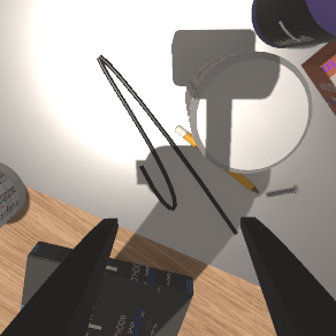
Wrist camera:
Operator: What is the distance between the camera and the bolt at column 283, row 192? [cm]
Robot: I'd estimate 29.6 cm.
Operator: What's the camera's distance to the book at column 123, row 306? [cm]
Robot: Estimated at 33.0 cm.
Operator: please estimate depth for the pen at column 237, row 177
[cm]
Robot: The camera is 28.9 cm from the pen at column 237, row 177.
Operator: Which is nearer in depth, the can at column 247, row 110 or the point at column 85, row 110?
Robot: The can at column 247, row 110 is in front.
